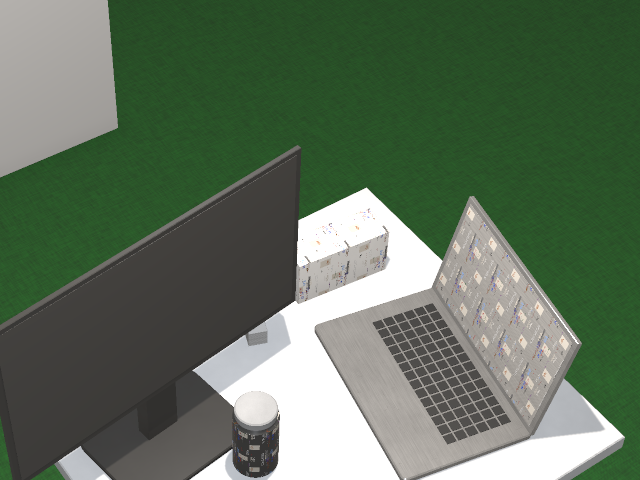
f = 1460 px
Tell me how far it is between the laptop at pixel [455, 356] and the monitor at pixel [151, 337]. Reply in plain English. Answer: From the laptop at pixel [455, 356] to the monitor at pixel [151, 337] it is 0.5 m.
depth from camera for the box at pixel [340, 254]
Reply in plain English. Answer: The camera sees the box at pixel [340, 254] at a depth of 2.4 m.
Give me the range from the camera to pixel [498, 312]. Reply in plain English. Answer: The depth of pixel [498, 312] is 2.3 m.
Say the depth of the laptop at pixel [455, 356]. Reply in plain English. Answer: The distance between the camera and the laptop at pixel [455, 356] comes out to 2.3 m.
